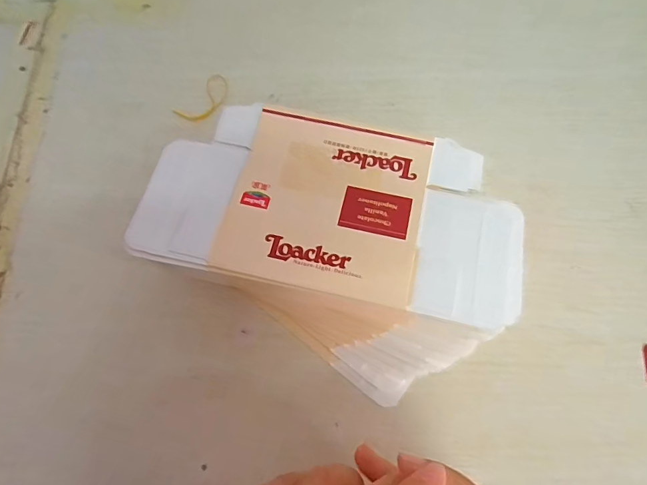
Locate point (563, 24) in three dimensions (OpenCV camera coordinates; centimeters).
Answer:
(20.2, -18.3, 32.8)

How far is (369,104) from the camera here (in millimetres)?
317

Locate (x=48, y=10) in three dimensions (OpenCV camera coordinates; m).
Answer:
(-0.233, -0.197, 0.351)

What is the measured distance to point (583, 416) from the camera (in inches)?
9.31

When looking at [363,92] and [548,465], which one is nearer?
[548,465]

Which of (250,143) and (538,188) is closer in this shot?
(250,143)

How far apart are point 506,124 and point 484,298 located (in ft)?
0.573

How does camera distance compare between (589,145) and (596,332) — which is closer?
(596,332)

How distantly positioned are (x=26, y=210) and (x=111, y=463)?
0.618ft

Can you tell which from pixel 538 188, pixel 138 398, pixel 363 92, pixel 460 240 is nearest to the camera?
pixel 460 240

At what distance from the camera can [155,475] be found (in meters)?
0.239

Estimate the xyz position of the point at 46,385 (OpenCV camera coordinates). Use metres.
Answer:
(-0.178, 0.092, 0.259)

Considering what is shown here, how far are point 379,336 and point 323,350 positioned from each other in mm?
45

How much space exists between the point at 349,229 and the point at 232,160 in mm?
78

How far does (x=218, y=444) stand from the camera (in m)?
0.243

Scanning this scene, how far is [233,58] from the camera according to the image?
0.329 metres

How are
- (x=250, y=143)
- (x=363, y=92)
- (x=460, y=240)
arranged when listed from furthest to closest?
(x=363, y=92) → (x=250, y=143) → (x=460, y=240)

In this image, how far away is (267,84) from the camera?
0.322 metres

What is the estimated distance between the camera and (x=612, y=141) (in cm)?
29.3

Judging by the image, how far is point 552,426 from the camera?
23.6 centimetres

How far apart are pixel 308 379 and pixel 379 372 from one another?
46mm

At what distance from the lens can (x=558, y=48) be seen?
1.058 feet

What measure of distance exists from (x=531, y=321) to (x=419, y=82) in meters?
0.204
